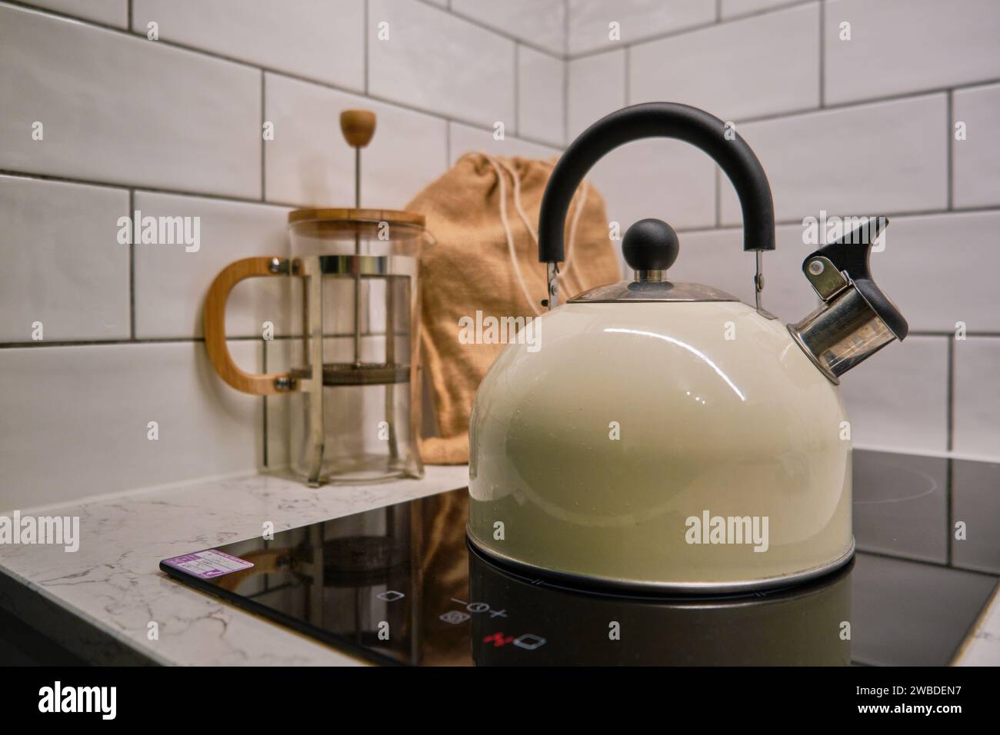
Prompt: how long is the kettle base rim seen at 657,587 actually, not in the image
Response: 0.190 meters

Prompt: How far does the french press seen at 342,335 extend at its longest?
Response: 0.278 meters

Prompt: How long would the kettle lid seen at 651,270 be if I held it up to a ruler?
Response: 0.093 meters

